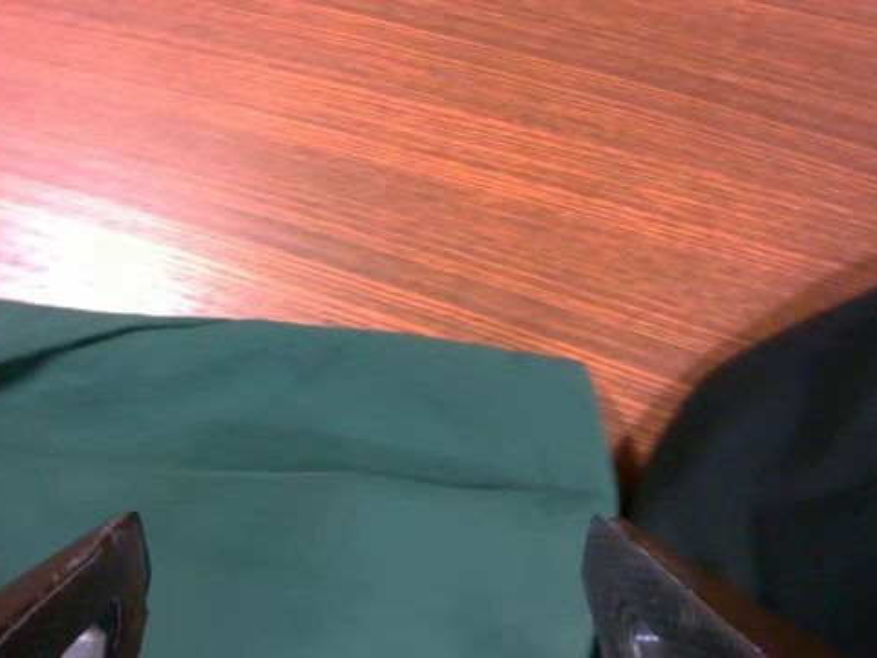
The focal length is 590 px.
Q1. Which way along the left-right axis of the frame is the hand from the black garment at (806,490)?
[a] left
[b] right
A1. a

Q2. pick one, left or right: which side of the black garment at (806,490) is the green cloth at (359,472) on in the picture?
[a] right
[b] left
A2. b

